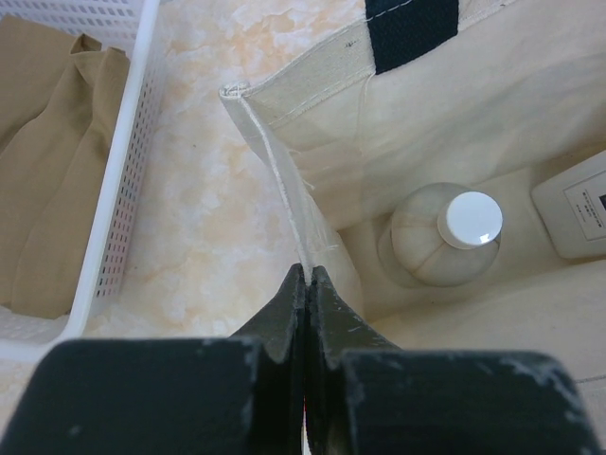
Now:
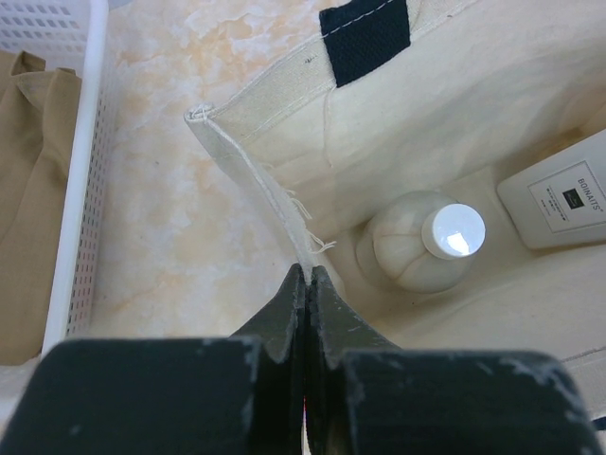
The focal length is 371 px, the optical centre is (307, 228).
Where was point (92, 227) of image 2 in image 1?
[129, 201]
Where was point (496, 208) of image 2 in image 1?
[529, 212]
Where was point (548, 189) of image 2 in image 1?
[584, 193]
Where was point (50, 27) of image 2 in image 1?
[110, 15]
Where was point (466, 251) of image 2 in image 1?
[481, 240]
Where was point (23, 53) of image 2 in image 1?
[82, 35]
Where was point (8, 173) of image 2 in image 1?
[60, 142]
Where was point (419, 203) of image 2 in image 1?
[440, 192]
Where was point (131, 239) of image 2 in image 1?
[164, 216]
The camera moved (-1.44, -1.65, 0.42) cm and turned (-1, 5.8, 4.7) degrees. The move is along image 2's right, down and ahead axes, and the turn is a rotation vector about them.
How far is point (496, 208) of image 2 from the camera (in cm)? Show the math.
In image 1: (529, 212)
Lens distortion: small
Corrected for the turn = (529, 212) rotated by (1, -5.8, -4.7) degrees = (479, 191)
Shift in x = 479 − 496 = -17 px
Pixels from centre = 479 − 307 = 172 px
Depth = (focal length × move right − pixels from centre × move ahead) ÷ shift = (371 × (-1.44) − 172 × 0.42) ÷ (-17) = (-534.24 − 72.24) ÷ (-17) = -606.48 ÷ (-17) = 35.7 cm
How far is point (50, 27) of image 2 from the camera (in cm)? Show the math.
In image 1: (110, 15)
Lens distortion: small
Corrected for the turn = (110, 15) rotated by (1, -5.8, -4.7) degrees = (38, 12)
Shift in y = 12 − 27 = -15 px
Pixels from centre = 12 − 228 = -216 px
Depth = (focal length × move down − pixels from centre × move ahead) ÷ shift = (371 × (-1.65) − (-216) × 0.42) ÷ (-15) = (-612.15 − (-90.72)) ÷ (-15) = -521.43 ÷ (-15) = 34.8 cm
